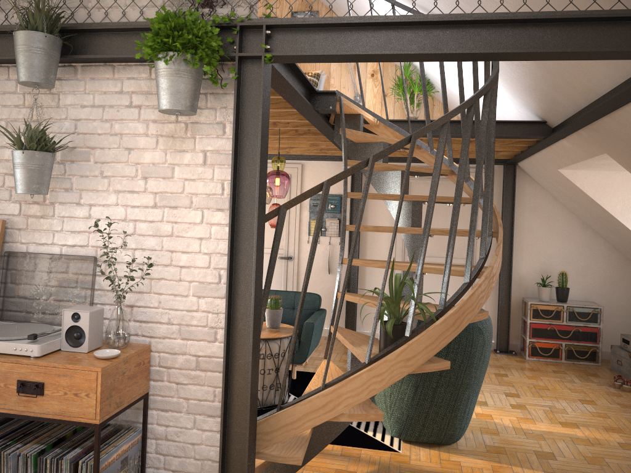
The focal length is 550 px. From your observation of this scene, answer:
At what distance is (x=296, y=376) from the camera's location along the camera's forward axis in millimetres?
5374

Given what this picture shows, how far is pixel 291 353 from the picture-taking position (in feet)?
9.01

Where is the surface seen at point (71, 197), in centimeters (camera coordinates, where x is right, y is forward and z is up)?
(-124, 278, 8)

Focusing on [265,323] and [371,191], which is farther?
[371,191]

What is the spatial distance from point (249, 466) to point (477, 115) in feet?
9.11

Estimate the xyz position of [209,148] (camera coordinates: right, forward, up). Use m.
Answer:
(-0.52, 2.65, 0.32)

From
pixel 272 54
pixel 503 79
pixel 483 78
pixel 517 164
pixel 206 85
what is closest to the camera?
pixel 272 54

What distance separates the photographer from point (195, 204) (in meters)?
2.66

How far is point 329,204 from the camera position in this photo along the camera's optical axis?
7.29 m

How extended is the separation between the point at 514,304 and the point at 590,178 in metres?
2.03

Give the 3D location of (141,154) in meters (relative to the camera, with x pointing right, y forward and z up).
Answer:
(-0.87, 2.71, 0.29)

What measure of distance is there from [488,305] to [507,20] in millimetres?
5232

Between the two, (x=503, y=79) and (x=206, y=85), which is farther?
(x=503, y=79)

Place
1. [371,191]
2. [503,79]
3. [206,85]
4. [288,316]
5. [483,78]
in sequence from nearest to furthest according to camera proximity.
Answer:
[206,85], [503,79], [483,78], [288,316], [371,191]

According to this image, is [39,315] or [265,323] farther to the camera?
[265,323]

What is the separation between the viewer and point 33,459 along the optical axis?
2317 millimetres

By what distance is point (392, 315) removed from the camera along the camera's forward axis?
296 centimetres

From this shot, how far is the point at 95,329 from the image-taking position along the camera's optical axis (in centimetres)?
251

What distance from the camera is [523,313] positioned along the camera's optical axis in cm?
682

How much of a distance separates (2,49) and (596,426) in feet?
16.2

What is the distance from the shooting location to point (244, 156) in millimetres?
2576

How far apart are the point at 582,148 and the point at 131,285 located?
371 centimetres

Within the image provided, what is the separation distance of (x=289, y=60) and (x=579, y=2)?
1.48 m
